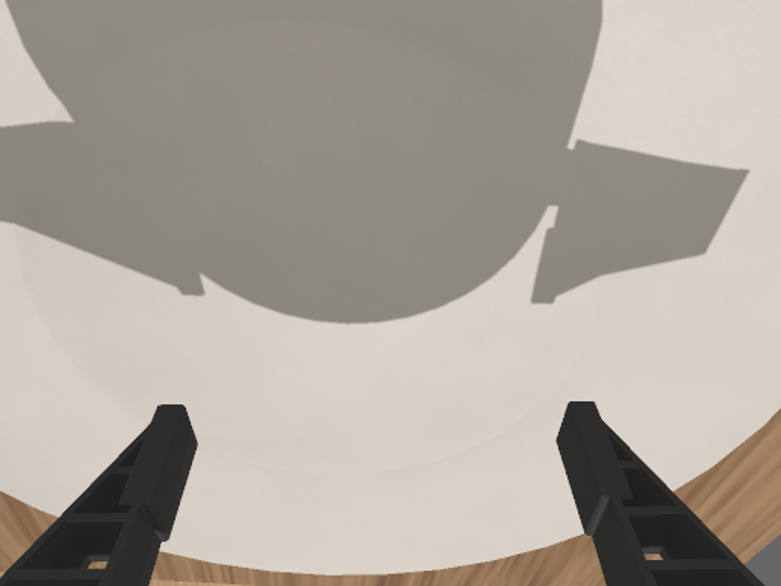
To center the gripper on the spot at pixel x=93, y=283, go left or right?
Left.
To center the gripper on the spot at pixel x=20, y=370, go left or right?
Left.
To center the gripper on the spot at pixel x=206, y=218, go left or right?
Left.
